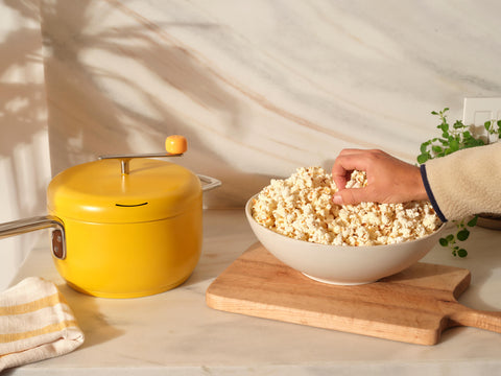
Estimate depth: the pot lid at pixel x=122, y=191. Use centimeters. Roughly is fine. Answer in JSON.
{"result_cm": 115}
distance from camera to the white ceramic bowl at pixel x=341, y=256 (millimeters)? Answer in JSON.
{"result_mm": 1117}
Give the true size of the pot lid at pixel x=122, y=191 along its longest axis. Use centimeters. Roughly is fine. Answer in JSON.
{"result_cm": 22}
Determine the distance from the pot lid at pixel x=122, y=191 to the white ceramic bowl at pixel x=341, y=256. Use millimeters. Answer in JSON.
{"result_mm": 321}
